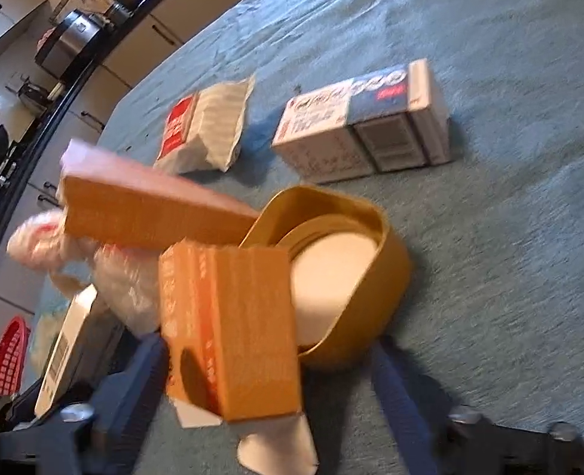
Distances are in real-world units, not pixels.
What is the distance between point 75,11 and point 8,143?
73.5 centimetres

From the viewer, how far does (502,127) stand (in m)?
0.141

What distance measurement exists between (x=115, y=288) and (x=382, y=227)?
11.6 centimetres

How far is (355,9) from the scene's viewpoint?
0.867ft

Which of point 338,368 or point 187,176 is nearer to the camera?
point 338,368

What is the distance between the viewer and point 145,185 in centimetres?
15.3

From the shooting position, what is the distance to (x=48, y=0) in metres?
1.427

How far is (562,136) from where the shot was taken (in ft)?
0.394

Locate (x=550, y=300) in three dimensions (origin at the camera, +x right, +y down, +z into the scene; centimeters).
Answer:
(8.7, 2.0, 9.9)

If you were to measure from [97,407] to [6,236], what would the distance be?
42.55 inches

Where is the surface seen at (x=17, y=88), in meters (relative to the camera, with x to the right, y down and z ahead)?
(-1.461, -0.817, 1.441)

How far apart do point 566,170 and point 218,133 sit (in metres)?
0.190

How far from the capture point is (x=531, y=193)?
120 mm

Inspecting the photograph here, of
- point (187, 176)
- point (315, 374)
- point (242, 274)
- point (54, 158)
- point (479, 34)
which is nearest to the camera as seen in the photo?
point (242, 274)

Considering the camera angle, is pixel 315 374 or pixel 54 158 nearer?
pixel 315 374

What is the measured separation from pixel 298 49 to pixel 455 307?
25.0 centimetres

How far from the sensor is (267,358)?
0.350 feet

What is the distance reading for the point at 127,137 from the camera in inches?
17.45

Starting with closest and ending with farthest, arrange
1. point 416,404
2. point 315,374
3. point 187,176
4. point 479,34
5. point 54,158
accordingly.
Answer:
point 416,404 < point 315,374 < point 479,34 < point 187,176 < point 54,158

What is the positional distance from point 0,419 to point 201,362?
0.638 feet

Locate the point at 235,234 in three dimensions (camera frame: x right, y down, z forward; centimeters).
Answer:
(-2.7, -0.2, 17.4)

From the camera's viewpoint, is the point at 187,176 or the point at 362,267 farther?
the point at 187,176

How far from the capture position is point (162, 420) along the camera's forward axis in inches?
6.63
